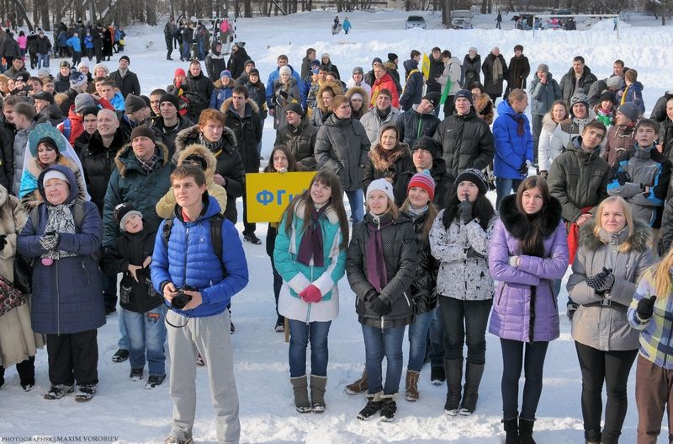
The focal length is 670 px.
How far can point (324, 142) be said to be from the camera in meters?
7.66

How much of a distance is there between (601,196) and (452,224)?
203 cm

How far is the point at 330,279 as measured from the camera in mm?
4918

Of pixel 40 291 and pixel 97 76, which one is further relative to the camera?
pixel 97 76

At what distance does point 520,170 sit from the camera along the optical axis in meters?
8.42

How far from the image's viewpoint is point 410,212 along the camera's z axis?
5203 mm

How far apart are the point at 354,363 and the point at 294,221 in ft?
4.98

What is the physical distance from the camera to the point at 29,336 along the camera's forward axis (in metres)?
5.17

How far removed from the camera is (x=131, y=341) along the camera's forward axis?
5449 millimetres

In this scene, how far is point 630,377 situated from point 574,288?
163 centimetres

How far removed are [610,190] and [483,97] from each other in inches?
128

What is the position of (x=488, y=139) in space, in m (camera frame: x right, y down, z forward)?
(1.71, -0.93, 7.61)

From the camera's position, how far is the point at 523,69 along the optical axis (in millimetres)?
18766

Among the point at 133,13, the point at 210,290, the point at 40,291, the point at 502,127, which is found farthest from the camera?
the point at 133,13

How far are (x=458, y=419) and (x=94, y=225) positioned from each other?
10.0ft

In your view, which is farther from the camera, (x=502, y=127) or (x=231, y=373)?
(x=502, y=127)

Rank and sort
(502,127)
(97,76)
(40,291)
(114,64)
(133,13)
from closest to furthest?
1. (40,291)
2. (502,127)
3. (97,76)
4. (114,64)
5. (133,13)

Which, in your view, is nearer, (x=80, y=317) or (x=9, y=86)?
(x=80, y=317)

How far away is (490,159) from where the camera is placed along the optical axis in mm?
7684

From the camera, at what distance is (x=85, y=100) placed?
24.7 ft

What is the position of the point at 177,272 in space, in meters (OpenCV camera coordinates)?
(-1.04, 0.33, 4.38)

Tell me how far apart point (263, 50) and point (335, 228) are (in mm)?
28453

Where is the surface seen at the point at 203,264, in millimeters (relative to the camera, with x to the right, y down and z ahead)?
(-855, 270, 4320)
